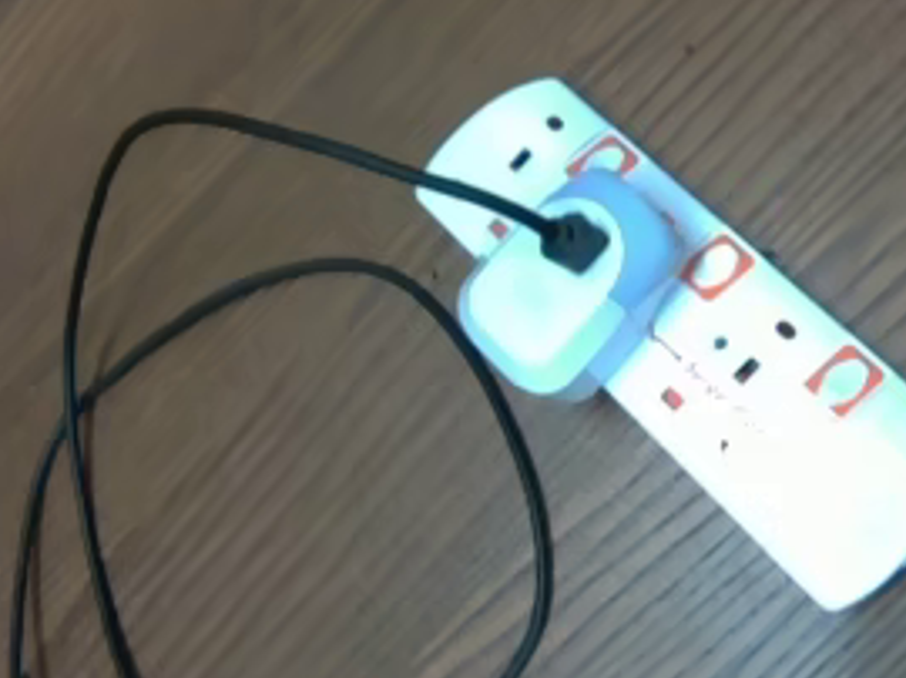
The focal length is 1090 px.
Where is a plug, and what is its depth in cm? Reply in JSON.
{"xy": [562, 293], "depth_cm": 32.6}
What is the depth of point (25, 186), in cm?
49.2
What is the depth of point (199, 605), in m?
0.417
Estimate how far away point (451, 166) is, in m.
0.387
